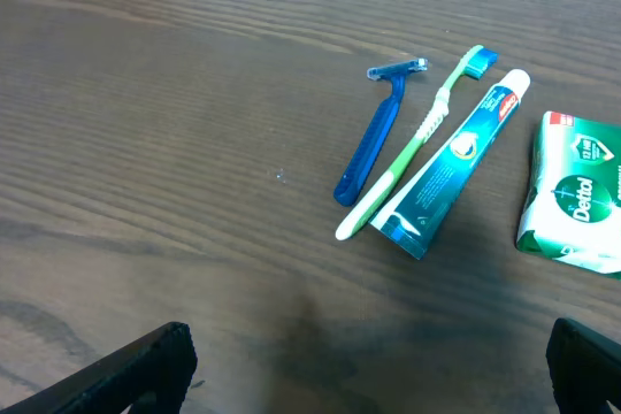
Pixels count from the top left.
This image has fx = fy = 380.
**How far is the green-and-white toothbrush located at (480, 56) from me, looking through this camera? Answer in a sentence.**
From where the picture was taken, the green-and-white toothbrush is about 0.268m away.

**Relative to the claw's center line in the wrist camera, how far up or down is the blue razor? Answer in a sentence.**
Viewed through the wrist-mounted camera, the blue razor is displaced vertically from the gripper's boresight by 0.041m up.

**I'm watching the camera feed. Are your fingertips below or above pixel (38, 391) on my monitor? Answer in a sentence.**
The fingertips appear above pixel (38, 391) in the picture.

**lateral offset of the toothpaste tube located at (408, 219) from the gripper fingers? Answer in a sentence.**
To line the gripper up with the toothpaste tube located at (408, 219), it needs to move 0.026m right.

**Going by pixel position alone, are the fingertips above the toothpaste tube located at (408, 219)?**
No.

